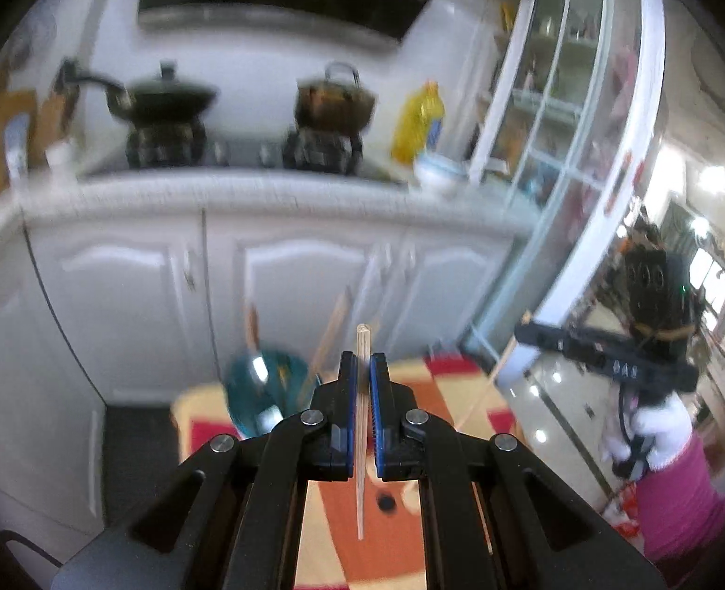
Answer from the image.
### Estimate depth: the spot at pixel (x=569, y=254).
Roughly 903mm.

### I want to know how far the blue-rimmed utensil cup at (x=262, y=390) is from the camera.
Estimated at 330mm.

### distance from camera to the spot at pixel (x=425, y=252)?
731mm, roughly.

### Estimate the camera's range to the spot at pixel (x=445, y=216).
Around 644mm.

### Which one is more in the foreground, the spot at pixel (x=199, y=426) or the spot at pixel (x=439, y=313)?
Going with the spot at pixel (x=199, y=426).

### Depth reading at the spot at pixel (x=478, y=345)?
1087mm from the camera.

